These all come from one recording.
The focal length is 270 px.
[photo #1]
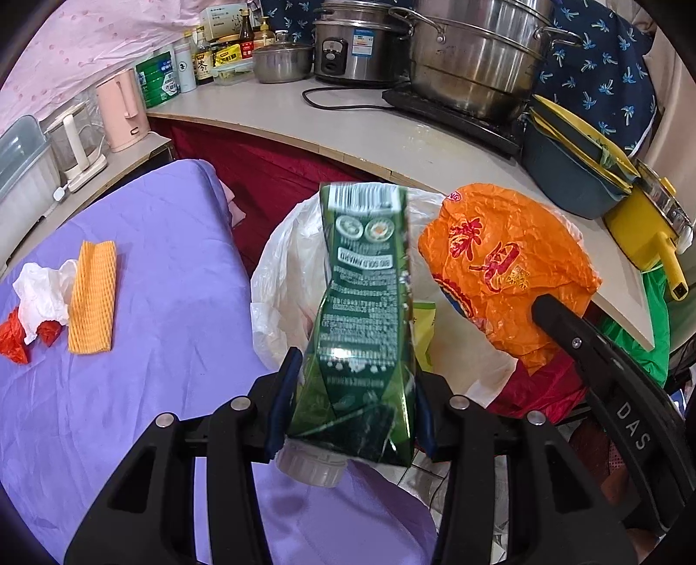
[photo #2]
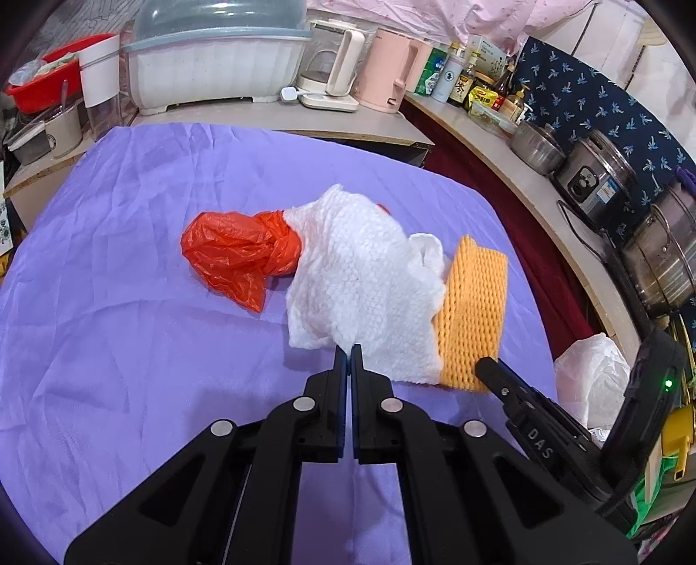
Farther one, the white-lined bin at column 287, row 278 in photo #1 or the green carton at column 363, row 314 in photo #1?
That would be the white-lined bin.
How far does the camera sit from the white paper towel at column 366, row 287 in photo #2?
About 14.9 cm.
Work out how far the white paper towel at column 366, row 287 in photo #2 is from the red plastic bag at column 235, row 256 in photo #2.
Somewhere around 8.7 cm.
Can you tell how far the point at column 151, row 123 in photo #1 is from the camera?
Close to 57.1 cm.
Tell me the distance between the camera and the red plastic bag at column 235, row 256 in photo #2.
Somewhere near 16.3 cm.
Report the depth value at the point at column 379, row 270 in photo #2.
Roughly 15.2 cm.
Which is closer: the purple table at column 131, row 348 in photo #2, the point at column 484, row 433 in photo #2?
The point at column 484, row 433 in photo #2.
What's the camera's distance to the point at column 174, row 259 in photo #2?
19.0 cm.
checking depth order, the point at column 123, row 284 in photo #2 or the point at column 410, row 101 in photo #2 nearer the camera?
Pretty sure it's the point at column 123, row 284 in photo #2.
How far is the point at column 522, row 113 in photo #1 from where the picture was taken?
That's 37.2 cm.
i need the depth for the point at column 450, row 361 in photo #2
19.0 cm or so.
